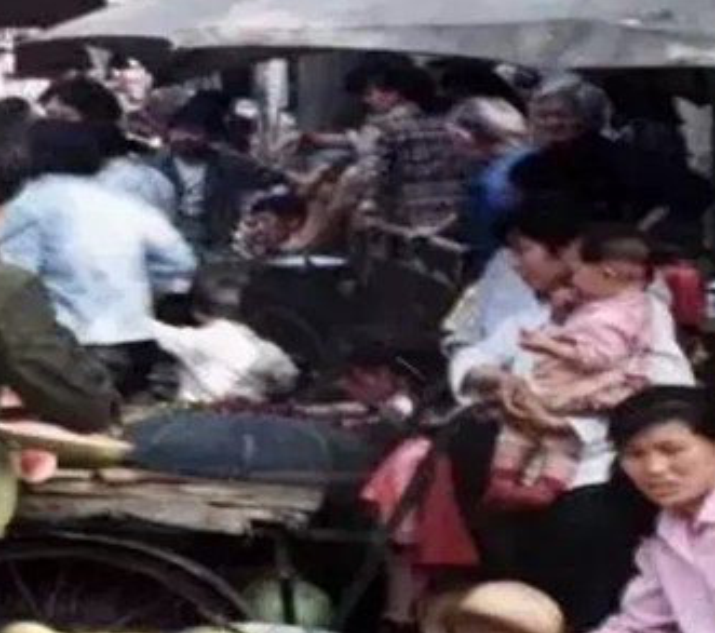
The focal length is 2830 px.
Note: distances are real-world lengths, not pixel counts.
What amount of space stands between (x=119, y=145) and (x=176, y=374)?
183 centimetres

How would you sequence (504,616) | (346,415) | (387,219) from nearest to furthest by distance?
(504,616) → (346,415) → (387,219)

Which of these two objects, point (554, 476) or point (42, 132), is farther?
point (42, 132)

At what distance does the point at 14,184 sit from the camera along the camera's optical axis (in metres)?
5.93

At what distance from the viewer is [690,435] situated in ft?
18.1

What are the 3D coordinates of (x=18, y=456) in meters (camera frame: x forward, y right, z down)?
(6.16, -0.74, 0.31)

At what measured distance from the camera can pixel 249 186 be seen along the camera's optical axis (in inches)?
478

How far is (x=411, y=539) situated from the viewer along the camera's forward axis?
615 centimetres

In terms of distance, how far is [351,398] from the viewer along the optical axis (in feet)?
24.6

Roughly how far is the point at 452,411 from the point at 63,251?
154cm

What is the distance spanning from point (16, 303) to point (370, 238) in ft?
15.0

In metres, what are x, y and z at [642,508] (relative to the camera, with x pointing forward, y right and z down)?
(5.91, 0.59, 0.40)

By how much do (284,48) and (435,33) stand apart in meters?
0.60

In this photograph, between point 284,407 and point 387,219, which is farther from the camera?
point 387,219

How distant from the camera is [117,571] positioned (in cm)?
632

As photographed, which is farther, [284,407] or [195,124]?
[195,124]

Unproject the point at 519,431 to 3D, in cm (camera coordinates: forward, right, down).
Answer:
(603, 34, 24)

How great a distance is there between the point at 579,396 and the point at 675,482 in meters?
0.51

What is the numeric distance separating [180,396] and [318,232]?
3278 millimetres

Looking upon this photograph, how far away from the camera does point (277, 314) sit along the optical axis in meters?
9.57

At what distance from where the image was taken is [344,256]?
34.5ft

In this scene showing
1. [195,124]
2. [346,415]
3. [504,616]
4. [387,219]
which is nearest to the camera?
[504,616]

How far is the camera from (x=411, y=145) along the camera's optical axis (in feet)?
32.8
